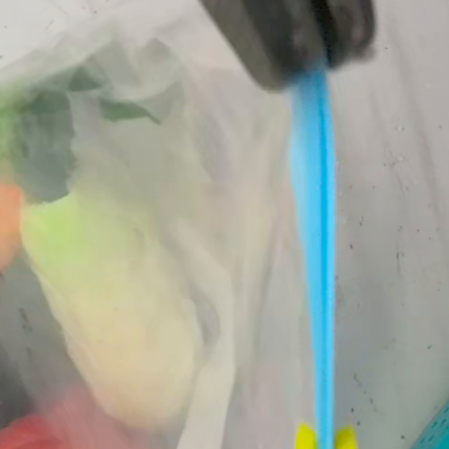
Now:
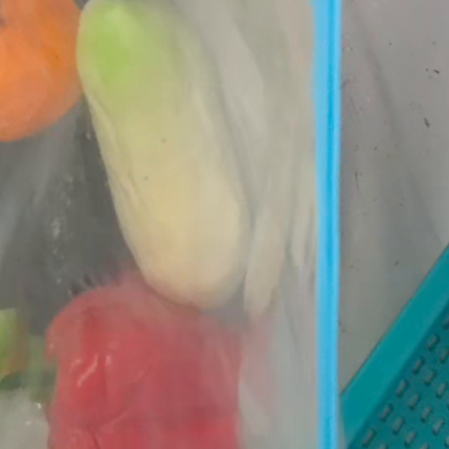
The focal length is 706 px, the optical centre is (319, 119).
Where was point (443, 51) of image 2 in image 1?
out of view
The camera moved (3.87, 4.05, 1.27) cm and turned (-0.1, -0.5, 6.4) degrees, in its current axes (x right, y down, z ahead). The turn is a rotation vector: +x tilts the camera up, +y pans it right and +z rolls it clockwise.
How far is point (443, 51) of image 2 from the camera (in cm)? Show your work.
In image 1: out of view, so can't triangulate
Depth by eye ≈ 46.6 cm
